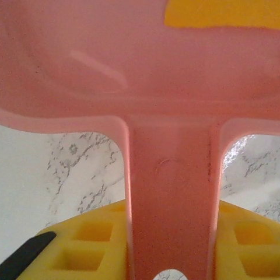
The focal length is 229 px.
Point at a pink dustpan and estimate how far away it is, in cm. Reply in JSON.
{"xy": [171, 87], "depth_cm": 9.5}
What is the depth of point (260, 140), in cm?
11.6
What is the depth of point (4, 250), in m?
0.144
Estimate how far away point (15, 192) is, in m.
0.126
